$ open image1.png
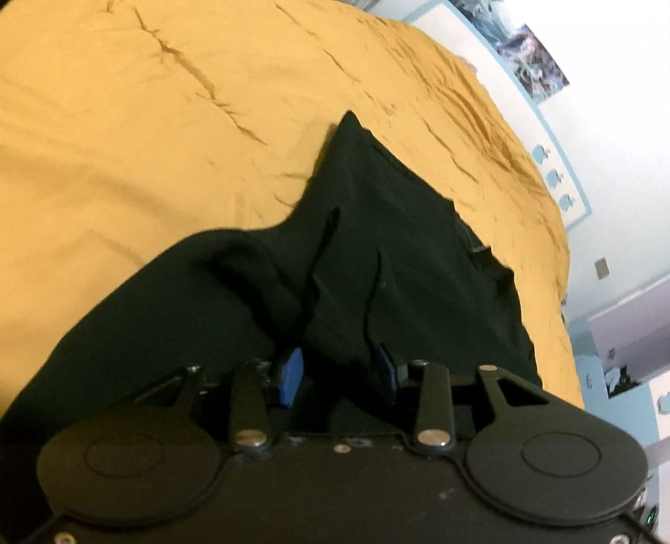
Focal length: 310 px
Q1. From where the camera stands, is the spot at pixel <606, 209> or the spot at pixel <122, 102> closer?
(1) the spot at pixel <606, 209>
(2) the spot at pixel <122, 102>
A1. (2)

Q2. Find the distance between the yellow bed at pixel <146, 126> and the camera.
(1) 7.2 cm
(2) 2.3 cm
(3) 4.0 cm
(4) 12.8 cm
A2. (4)

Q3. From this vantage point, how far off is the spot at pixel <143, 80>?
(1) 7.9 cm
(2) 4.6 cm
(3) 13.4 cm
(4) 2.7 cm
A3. (3)

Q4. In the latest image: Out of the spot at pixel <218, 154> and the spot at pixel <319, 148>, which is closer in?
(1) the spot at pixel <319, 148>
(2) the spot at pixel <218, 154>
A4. (2)

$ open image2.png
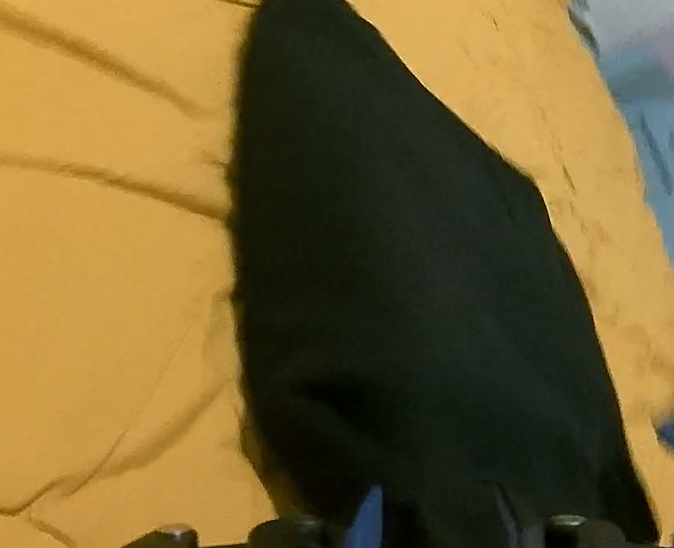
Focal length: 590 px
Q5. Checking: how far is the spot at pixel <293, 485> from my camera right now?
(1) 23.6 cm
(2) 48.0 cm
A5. (1)

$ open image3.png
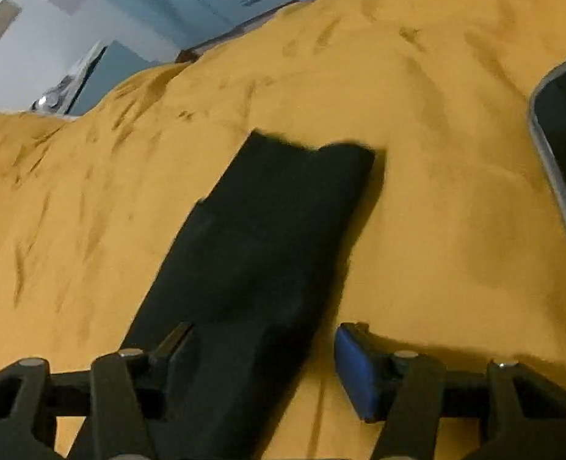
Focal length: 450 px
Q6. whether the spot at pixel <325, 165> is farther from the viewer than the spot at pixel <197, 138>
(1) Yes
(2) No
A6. (2)

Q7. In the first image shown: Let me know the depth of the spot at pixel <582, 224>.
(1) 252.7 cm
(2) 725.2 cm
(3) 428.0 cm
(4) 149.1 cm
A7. (4)

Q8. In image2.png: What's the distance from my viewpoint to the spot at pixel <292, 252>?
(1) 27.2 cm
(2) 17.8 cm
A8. (1)

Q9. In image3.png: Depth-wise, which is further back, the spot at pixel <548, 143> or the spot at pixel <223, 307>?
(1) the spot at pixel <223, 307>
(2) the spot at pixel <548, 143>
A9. (1)

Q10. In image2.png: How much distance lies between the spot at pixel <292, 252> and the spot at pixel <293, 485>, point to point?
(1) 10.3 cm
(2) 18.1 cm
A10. (1)

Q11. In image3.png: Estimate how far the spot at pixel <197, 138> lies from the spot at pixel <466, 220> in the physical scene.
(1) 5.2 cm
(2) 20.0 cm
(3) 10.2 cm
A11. (2)

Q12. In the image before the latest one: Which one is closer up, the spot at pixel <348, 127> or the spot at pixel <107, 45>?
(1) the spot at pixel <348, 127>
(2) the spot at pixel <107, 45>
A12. (2)

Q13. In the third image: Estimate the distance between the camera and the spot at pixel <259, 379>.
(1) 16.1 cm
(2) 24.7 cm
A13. (1)

